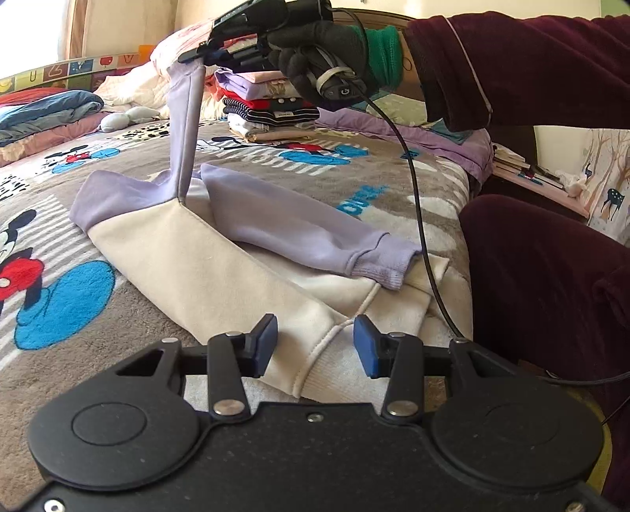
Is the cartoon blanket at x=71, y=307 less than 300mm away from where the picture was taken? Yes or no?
Yes.
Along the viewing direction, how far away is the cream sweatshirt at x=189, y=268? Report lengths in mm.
178mm.
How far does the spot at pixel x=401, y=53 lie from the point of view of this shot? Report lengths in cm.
22.3cm.
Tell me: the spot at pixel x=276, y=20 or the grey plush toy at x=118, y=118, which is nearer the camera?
The spot at pixel x=276, y=20.
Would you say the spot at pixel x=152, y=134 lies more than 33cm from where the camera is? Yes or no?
Yes.
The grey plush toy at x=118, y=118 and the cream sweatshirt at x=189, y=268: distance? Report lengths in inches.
41.9in.
